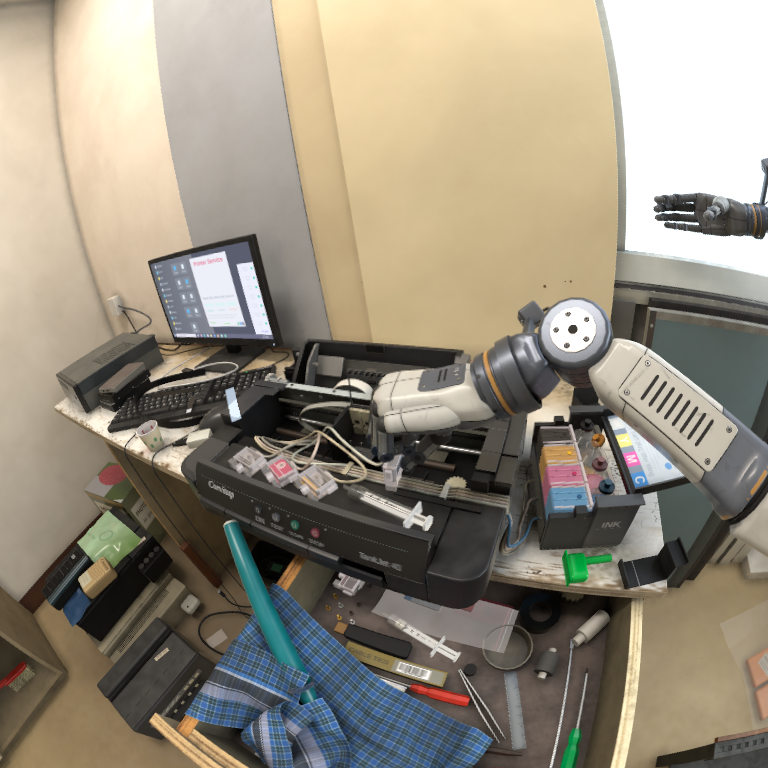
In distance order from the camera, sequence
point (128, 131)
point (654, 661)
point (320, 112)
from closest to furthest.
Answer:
point (320, 112), point (654, 661), point (128, 131)

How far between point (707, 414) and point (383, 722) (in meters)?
0.442

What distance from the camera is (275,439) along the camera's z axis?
0.602 meters

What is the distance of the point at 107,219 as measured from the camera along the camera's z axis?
1028 millimetres

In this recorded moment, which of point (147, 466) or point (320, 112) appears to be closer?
point (320, 112)

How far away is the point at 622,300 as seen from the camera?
0.632m

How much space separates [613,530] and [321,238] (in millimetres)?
771

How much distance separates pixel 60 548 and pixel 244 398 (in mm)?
1564

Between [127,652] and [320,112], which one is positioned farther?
[127,652]

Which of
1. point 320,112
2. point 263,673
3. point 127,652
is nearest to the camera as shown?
point 263,673

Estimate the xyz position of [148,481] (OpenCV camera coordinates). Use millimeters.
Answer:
(-691, 286, 904)

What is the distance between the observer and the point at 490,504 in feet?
1.191

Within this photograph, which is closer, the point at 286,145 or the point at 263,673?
the point at 263,673

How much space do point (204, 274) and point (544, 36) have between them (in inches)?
35.89

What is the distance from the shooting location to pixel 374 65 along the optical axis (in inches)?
20.28

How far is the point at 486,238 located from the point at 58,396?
171.7cm

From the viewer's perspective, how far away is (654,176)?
0.502 m

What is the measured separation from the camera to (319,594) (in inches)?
19.16

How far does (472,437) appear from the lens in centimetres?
48.4

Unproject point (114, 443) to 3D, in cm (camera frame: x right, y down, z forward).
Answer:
(-63.7, 14.1, 70.3)

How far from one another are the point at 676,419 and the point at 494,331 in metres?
0.567

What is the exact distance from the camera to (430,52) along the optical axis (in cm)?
46.9

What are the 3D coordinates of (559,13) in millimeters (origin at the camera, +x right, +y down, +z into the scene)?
(295, -623, 342)
